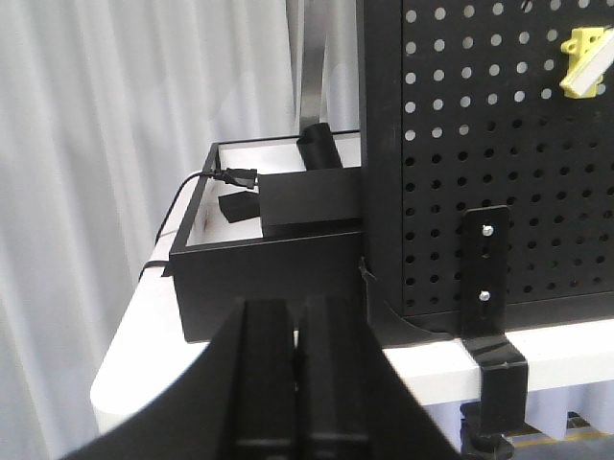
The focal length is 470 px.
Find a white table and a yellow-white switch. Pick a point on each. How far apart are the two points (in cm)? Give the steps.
White table: pixel (143, 365), depth ~ 32.9 cm
Yellow-white switch: pixel (585, 62), depth ~ 25.9 cm
Offset across the image ~ 32.2 cm
Depth offset = 32.9 - 25.9 = 7.0 cm
Distance = sqrt(offset across the image**2 + depth offset**2) = sqrt(32.2**2 + 7.0**2) = 33.0 cm
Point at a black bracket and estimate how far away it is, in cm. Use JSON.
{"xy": [492, 287], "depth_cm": 31.1}
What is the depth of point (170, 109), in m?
0.980
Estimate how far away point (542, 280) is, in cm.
31.7
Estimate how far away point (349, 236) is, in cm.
32.8
